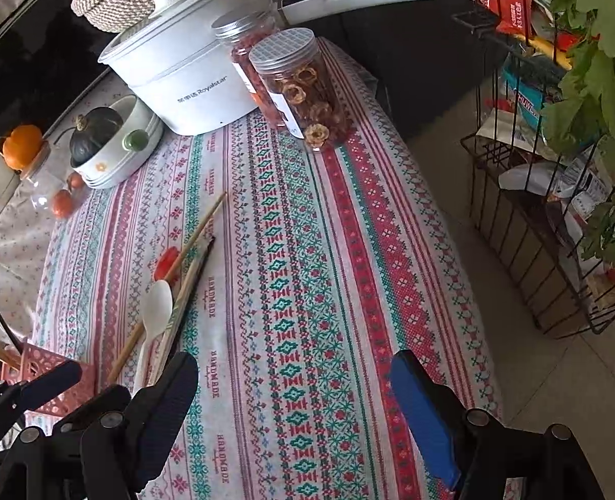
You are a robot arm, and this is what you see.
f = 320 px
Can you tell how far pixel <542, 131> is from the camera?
~20.3 cm.
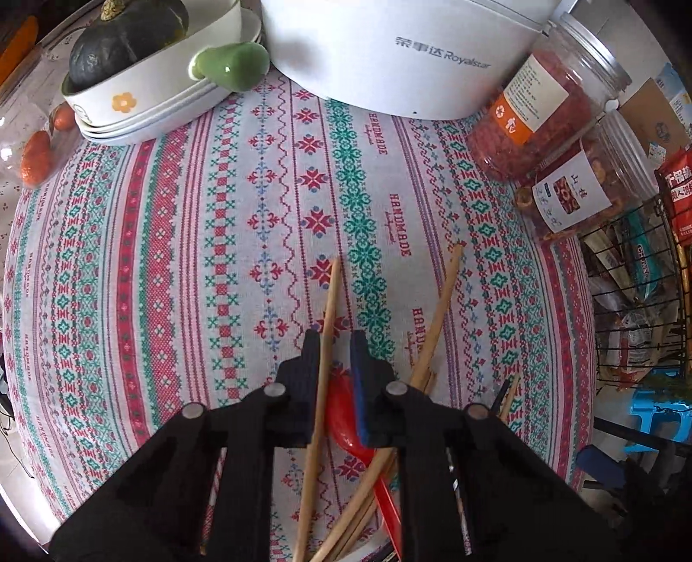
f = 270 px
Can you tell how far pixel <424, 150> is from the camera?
~18.9 cm.
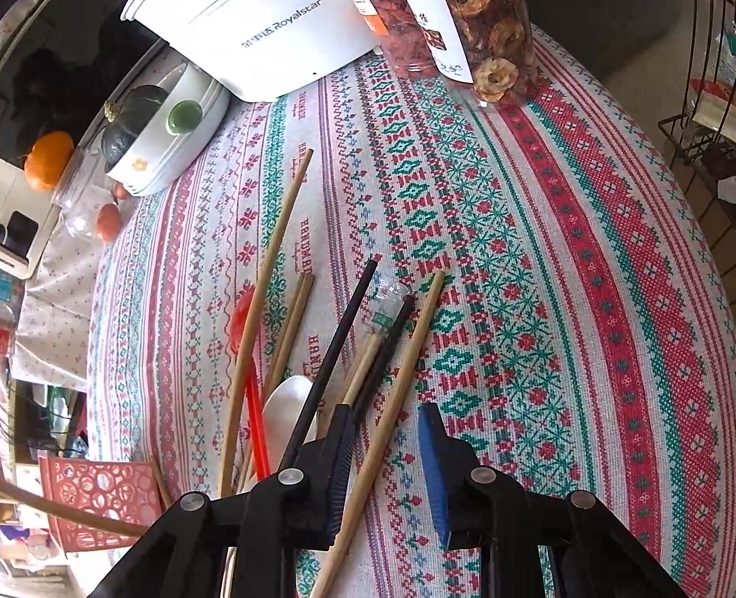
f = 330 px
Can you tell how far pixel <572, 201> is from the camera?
~12.5 cm.
